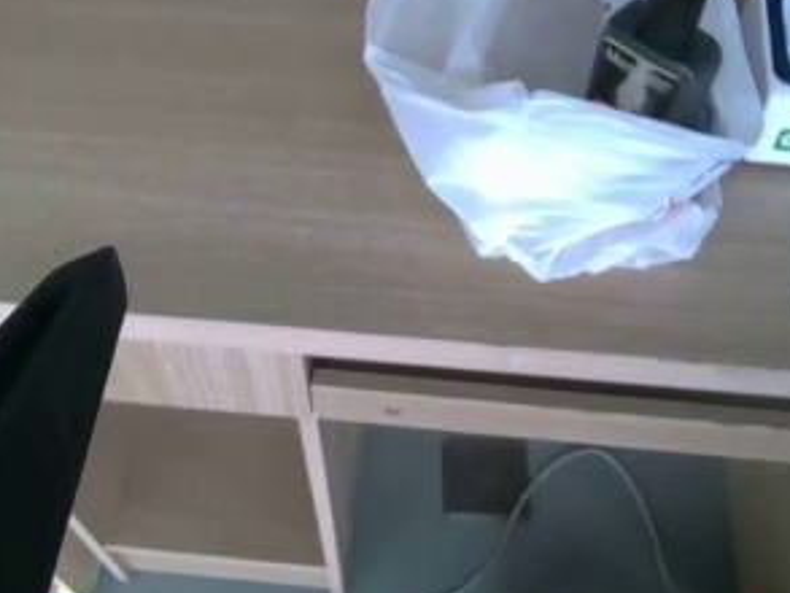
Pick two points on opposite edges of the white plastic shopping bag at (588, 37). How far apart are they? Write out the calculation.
Actual size ~ 21.6 cm
Opposite edges: (371, 68), (737, 16)
Apparent size = sqrt((737 - 371)**2 + (68 - 16)**2) = 370 px
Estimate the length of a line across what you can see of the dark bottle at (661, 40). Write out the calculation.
Actual size ~ 6.2 cm
Opposite edges: (605, 28), (721, 54)
Apparent size = sqrt((721 - 605)**2 + (54 - 28)**2) = 119 px
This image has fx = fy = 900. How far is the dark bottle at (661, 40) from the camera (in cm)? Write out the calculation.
Distance from the camera = focal length * actual size / apparent size = 900 * 6.2 / 119 = 46.9 cm
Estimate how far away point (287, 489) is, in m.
1.048
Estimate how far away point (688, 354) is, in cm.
48.5
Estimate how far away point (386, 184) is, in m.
0.546
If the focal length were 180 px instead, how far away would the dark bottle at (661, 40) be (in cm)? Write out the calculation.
Distance from the camera = focal length * actual size / apparent size = 180 * 6.2 / 119 = 9.4 cm
